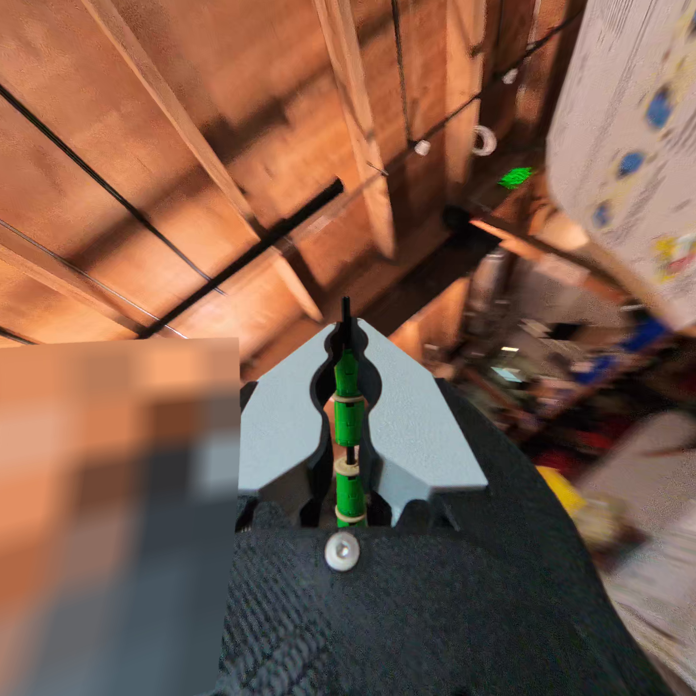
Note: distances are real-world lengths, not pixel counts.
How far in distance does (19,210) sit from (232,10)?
1743 millimetres

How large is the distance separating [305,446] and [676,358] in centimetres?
270.2

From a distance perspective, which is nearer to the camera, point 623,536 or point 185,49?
point 623,536

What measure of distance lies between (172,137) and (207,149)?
0.30 m

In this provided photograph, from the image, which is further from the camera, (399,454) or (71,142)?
(71,142)

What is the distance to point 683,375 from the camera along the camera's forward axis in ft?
8.40

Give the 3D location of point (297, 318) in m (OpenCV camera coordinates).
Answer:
(-0.661, -0.379, 3.789)

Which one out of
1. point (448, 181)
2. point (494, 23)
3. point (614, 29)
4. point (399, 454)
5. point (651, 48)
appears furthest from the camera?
point (448, 181)

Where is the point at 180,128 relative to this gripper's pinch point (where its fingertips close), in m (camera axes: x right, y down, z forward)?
(-0.998, -1.297, 1.587)

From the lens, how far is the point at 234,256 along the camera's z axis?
107.28 inches

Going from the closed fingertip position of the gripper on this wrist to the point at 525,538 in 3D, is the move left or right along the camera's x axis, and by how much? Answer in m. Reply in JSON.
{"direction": "right", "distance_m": 0.035}

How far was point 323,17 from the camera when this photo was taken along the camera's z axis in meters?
1.97

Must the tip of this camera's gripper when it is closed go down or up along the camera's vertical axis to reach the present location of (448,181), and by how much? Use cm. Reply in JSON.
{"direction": "up", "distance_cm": 215.7}

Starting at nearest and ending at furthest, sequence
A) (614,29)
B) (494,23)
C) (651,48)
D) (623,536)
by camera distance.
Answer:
(651,48)
(614,29)
(623,536)
(494,23)

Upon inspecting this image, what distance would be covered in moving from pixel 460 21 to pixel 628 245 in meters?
3.38

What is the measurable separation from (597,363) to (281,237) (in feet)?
9.85

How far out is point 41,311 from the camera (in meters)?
2.07

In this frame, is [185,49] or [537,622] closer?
[537,622]

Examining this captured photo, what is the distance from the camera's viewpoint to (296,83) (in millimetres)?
2165

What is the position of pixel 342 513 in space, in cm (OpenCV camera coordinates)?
(-0.3, 8.2, 14.5)

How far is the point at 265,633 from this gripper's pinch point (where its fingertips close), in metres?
0.12

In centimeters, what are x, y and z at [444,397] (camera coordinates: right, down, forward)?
(2.9, 1.5, 8.8)

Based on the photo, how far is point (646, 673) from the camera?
0.04 meters

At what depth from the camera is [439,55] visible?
8.800 ft

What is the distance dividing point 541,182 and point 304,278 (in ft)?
14.96

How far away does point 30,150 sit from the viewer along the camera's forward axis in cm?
162.2

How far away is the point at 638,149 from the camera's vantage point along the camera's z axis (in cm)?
33.0
